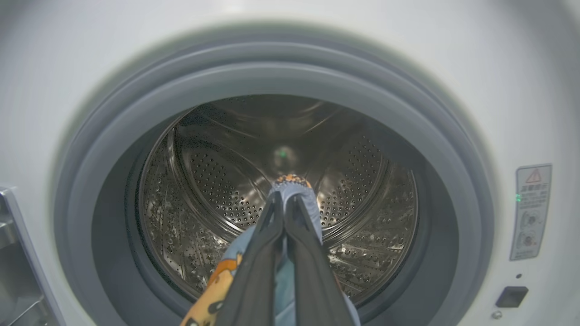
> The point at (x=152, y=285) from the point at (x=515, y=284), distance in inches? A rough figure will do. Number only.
13
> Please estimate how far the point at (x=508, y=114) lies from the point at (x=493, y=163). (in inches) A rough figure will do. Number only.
1
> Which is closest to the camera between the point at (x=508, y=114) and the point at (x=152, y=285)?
point at (x=508, y=114)
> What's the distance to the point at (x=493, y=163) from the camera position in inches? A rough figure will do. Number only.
5
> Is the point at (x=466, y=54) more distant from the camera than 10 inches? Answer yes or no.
No
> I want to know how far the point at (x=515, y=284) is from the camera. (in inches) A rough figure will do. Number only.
6
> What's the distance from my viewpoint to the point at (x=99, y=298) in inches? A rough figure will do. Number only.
6
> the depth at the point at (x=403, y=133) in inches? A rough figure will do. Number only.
5
